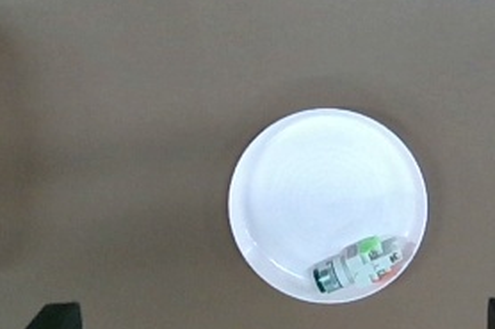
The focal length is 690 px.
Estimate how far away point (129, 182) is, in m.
0.66
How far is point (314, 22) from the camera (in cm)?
64.3
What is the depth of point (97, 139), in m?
0.66
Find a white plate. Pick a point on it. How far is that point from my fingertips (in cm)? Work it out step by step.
Where the fingertips would meet: pixel (286, 313), depth ≈ 16.4 cm
White plate: pixel (324, 180), depth ≈ 64.9 cm
Forward = object depth - fingertip depth = 64.9 - 16.4 = 48.5 cm
Right of the fingertips ≈ 0.5 cm
Down from the fingertips ≈ 5.0 cm
Straight-line distance = √(forward² + right² + down²) = √(48.5² + 0.5² + 5.0²) = 48.8 cm
